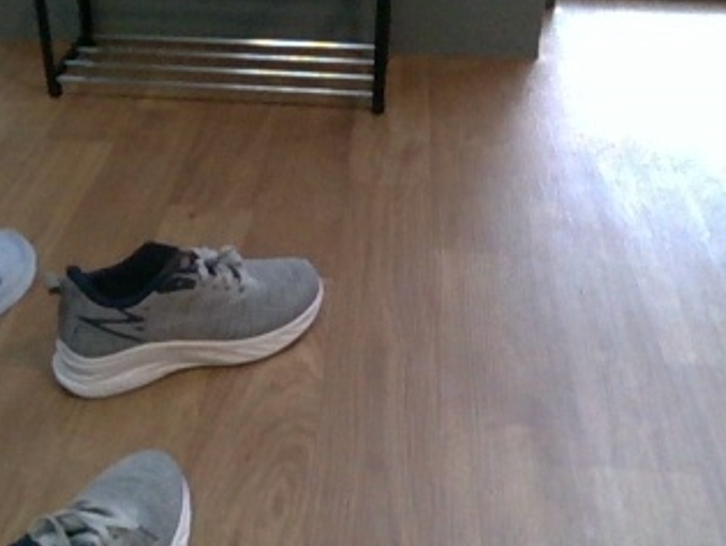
1. What depth does the camera see point (283,86) at? Answer in a sentence.
Point (283,86) sits about 1.426 meters away.
2. i need the depth for point (56,524)
Answer in a sentence.
I'd say 0.578 meters.
3. Let me know the depth of point (40,487). Answer in a sentence.
I'd say 0.738 meters.
4. Camera-wise, point (248,468) or point (634,234), which is closer? Answer in a sentence.
Point (248,468) is the nearer one.
5. From this vantage point, how far off is point (15,193)? Answer in a sentence.
I'd estimate 1.121 meters.
6. What's the depth to point (31,230)? Answer in a sentence.
It's about 1.053 meters away.
7. how far apart point (634,234) and point (248,468)
Answer in a sentence.
That's roughly 0.572 meters.
